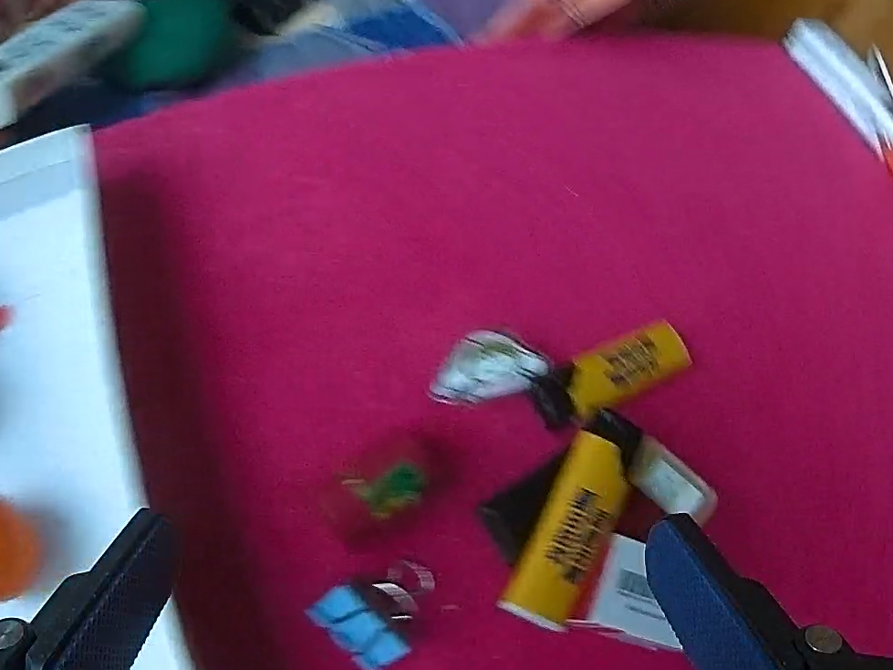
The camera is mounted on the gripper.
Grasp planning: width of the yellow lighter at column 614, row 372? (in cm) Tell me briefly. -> Somewhere near 2.5 centimeters.
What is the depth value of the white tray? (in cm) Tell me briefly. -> 22.4 centimeters from the camera.
